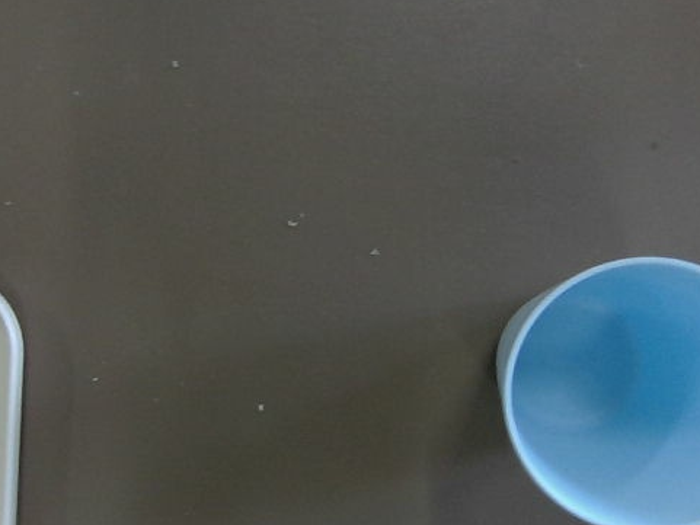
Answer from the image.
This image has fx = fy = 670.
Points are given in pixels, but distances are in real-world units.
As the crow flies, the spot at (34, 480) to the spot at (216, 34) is 21 cm.
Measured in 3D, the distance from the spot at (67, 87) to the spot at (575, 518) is 27 cm.
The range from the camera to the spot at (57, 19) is 29 cm.
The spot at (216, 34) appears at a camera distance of 28 cm.
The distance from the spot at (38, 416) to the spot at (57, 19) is 17 cm.
